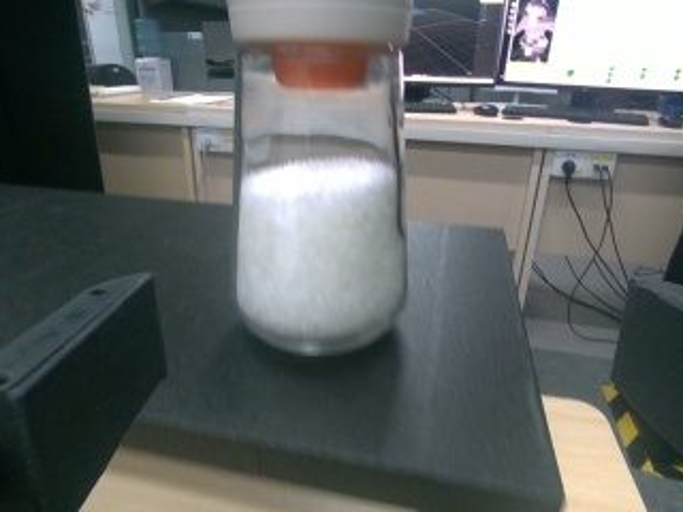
### How far is point x=338, y=338 from me, looking through this camera?
Somewhere near 0.5 feet.

### Report the depth value at point x=609, y=353.
It's roughly 4.9 feet from the lens.

### What's the length of the vector from point x=517, y=329 to point x=553, y=69?
Around 5.2 feet, point to point.

### Is it point x=585, y=188 or point x=517, y=329 that's farther from the camera?
Point x=585, y=188 lies farther out.

### How far does the camera sit from point x=551, y=124?
Estimated at 4.2 feet.

